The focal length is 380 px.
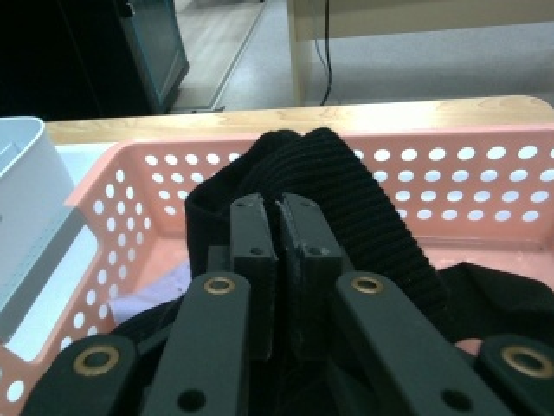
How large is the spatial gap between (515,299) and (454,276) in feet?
0.12

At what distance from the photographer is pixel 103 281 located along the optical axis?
0.738 ft

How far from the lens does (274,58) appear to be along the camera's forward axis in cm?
207.7

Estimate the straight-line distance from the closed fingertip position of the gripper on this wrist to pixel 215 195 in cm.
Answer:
5.8

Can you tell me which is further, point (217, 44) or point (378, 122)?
point (217, 44)

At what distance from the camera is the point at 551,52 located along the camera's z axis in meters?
1.71

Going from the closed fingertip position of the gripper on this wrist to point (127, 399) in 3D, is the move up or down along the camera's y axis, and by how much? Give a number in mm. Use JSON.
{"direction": "down", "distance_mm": 21}

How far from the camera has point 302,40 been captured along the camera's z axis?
1.42 m

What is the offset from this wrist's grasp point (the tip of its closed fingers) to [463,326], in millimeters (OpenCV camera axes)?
(99, 56, 94)

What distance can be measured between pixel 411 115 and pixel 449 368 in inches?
14.64

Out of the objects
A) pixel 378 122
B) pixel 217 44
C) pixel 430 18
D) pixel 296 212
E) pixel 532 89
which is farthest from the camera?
pixel 217 44

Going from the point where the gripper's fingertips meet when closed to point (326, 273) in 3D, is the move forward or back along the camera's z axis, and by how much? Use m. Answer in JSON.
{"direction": "back", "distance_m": 0.035}

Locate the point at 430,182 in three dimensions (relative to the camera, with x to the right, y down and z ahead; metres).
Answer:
(0.092, -0.015, 0.238)

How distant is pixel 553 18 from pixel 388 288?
1.63 meters

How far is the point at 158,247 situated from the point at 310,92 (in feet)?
4.92

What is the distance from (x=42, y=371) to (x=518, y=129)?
10.86 inches

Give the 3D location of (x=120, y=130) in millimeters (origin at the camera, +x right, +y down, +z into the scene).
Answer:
(-195, -96, 451)

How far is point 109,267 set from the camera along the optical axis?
0.23m

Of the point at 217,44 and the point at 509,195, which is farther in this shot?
the point at 217,44

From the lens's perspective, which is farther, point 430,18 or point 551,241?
point 430,18

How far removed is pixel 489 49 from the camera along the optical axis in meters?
1.82

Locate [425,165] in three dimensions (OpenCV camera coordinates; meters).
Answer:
(0.086, -0.025, 0.230)

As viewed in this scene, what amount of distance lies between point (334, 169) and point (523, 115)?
324mm

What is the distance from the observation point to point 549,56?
169.1cm

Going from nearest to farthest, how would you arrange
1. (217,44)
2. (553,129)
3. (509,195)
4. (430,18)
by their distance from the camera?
1. (553,129)
2. (509,195)
3. (430,18)
4. (217,44)

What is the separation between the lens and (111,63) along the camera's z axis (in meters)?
1.32

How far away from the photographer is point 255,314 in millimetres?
79
